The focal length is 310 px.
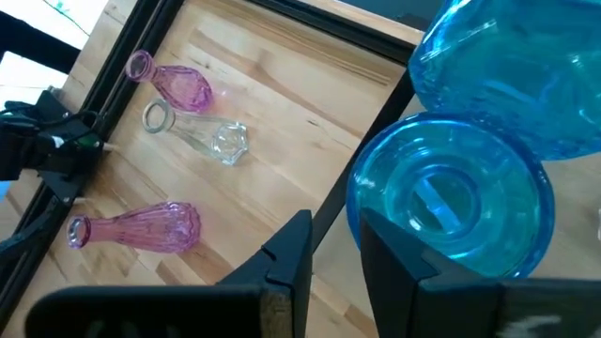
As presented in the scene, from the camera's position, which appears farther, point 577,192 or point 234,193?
point 234,193

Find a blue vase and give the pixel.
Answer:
[454, 203]

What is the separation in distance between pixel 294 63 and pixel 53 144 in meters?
0.395

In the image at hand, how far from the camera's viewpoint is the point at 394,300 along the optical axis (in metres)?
0.072

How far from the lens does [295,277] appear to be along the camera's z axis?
6.1 cm

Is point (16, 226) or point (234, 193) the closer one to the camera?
point (234, 193)

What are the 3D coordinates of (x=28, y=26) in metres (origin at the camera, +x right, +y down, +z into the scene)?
(-0.634, -0.324, 0.688)

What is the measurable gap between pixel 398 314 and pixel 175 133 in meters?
0.448

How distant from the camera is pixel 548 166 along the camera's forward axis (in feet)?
0.533

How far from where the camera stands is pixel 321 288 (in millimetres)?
347

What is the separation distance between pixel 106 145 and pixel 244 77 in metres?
0.271

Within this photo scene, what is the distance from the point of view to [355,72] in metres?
0.368

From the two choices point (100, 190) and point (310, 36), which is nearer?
point (310, 36)

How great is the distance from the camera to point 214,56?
454 millimetres

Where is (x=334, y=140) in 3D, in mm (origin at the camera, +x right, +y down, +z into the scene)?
(34, -34, 367)

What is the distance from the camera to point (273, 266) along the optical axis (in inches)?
2.55

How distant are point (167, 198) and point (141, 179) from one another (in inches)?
2.55

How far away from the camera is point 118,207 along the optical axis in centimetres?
48.4
